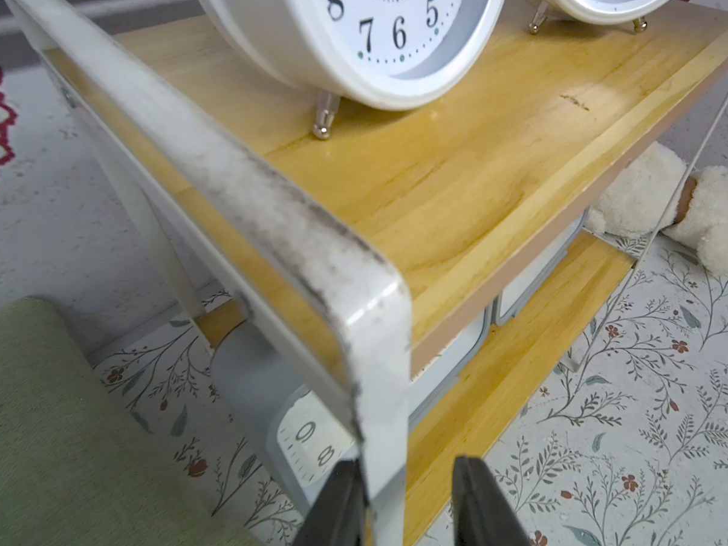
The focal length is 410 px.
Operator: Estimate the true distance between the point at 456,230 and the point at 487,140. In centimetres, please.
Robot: Approx. 4.2 cm
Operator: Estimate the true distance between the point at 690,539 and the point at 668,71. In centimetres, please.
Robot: Approx. 37.5 cm
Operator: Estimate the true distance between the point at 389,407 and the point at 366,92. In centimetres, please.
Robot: Approx. 7.7 cm
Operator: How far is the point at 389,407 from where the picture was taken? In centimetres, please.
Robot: Approx. 6.8 cm
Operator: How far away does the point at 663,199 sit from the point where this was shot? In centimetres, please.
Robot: Approx. 47.5 cm
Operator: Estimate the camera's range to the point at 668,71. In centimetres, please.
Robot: Approx. 15.0 cm
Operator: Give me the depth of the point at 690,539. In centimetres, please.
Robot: Approx. 32.3 cm
